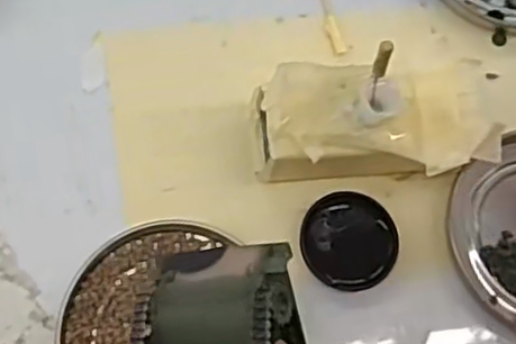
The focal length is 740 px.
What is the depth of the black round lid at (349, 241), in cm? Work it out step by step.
Opposite edges: (349, 191), (349, 292)
Actual span ≈ 3.8 cm
Span in the image = 292 − 191 = 101 px
Depth = focal length × actual span ÷ span in the image = 740 × 3.8 ÷ 101 = 27.8 cm
